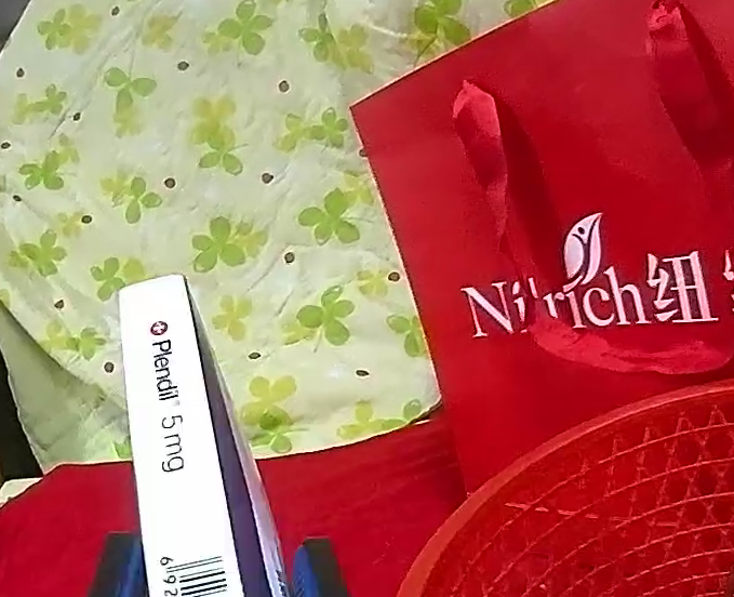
Input: Seen from the camera, which is farther off, pixel 603,406 or pixel 229,193? Tell me briefly.
Output: I'd go with pixel 229,193.
Input: For this photo, is pixel 283,262 or pixel 413,234 closer to the camera? Tell me briefly.
Output: The nearer one is pixel 413,234.
Input: Pixel 435,487 is how far from the camera? (in inches) Tell me briefly.
Output: Estimated at 24.4 inches.
Input: From the camera, how far is pixel 477,483? (in inches) Tell me briefly.
Output: The depth is 18.3 inches.
Input: What depth does the camera see pixel 66,548 at? (in inches) Tell me briefly.
Output: Looks like 28.9 inches.
